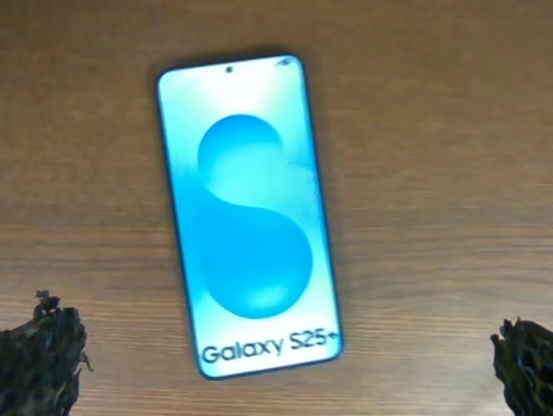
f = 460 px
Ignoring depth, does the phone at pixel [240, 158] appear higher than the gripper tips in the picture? yes
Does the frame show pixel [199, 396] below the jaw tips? yes
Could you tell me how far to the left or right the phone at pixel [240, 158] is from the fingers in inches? left: 1.2 inches
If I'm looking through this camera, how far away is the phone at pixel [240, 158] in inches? ~9.1 inches
